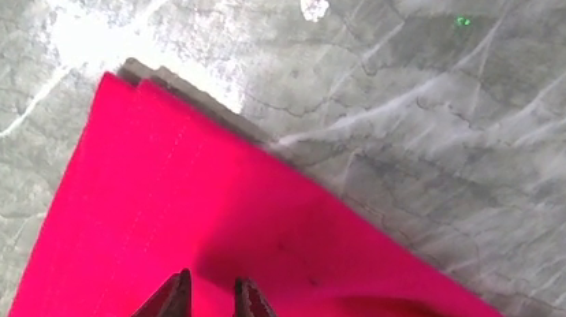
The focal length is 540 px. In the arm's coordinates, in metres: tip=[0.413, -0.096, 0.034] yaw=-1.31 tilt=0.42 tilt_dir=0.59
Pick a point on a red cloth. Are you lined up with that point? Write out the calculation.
Red cloth: pixel (163, 193)
Where the gripper would land: (222, 256)
Error right in the image ≈ -0.018 m
Error up in the image ≈ 0.019 m
Image right, in the arm's axes = (cos(yaw), sin(yaw)) = (cos(-1.31), sin(-1.31)) = (0.258, -0.966)
Image up, in the arm's axes = (-sin(yaw), cos(yaw)) = (0.966, 0.258)
Move = error right × image right + error up × image up = -0.018 × (0.258, -0.966) + 0.019 × (0.966, 0.258) = (0.014, 0.022) m
Goal = tip + move = (0.413, -0.096) + (0.014, 0.022) = (0.427, -0.074) m
Length of the move = √(0.014² + 0.022²) = 0.026 m
Lined up (within 0.02 m)? 0.026 ≥ 0.02, so no
